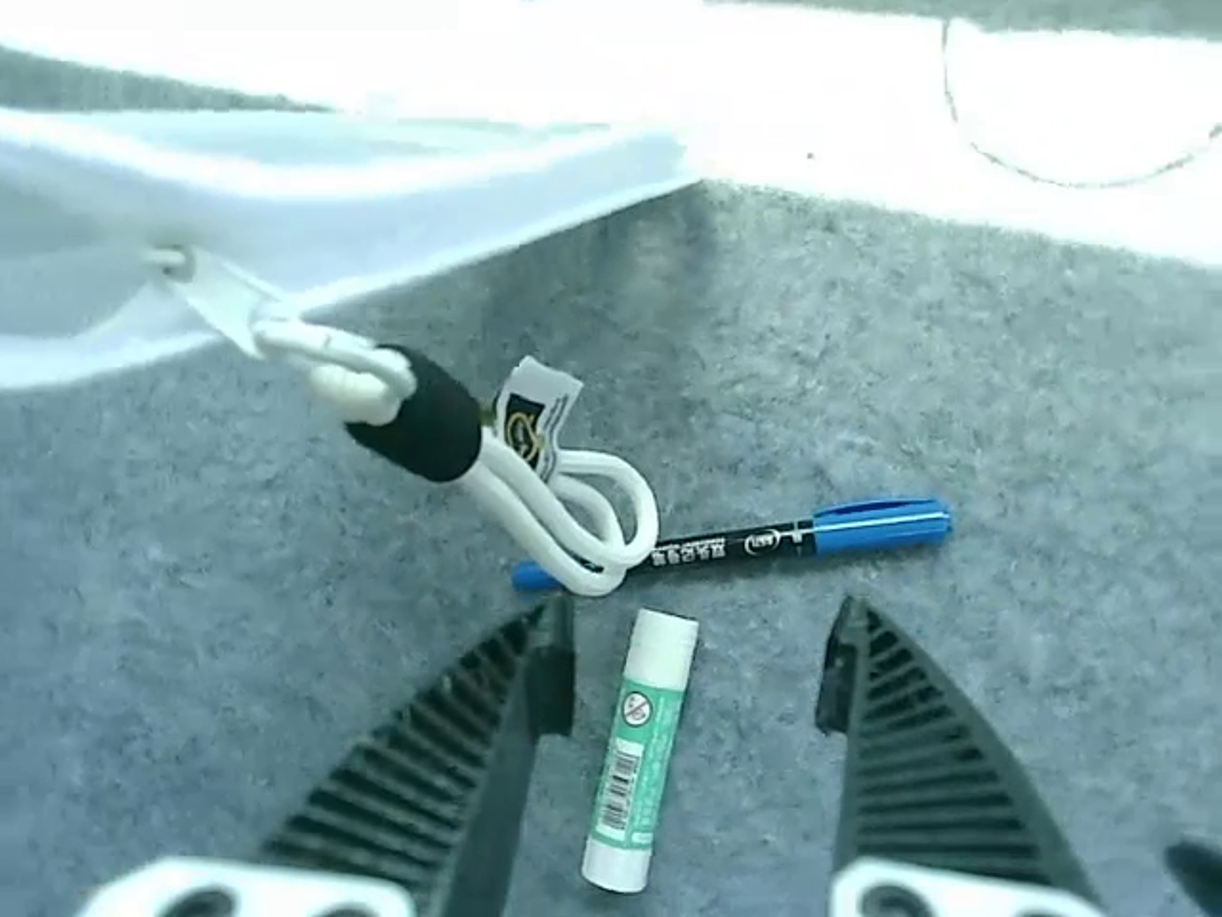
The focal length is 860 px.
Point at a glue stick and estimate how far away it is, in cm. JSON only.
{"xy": [636, 755], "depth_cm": 25.8}
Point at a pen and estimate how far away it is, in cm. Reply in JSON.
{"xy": [768, 539], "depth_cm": 26.8}
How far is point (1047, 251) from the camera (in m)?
0.278
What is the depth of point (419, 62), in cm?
34.5
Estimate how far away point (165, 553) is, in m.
0.328
